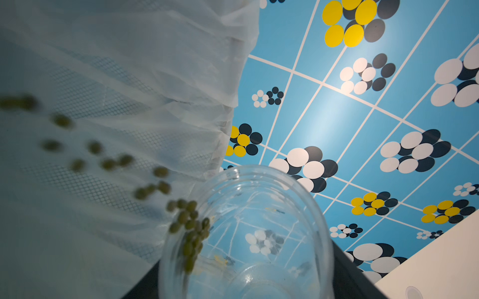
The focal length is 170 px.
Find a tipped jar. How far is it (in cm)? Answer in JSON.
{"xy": [246, 233], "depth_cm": 8.1}
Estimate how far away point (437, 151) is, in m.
0.374
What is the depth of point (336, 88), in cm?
34.4
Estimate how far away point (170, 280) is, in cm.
7.2
